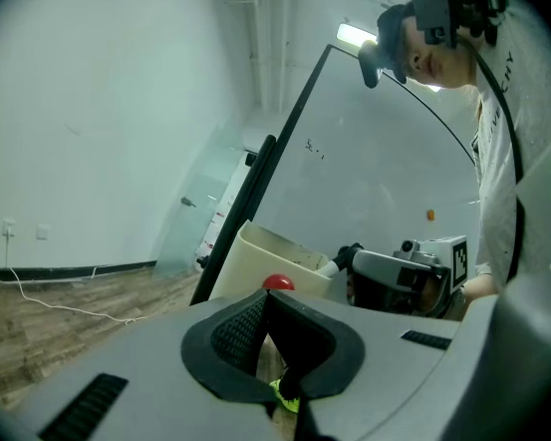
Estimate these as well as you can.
The distance from the camera to the spot at pixel 173,233 is 181 cm.
Seen from the camera, the spot at pixel 184,167 lies further off than the spot at pixel 188,90 by about 45 cm.
Measured point to point, the spot at pixel 188,90 and the spot at pixel 286,241 are 200 cm apart.
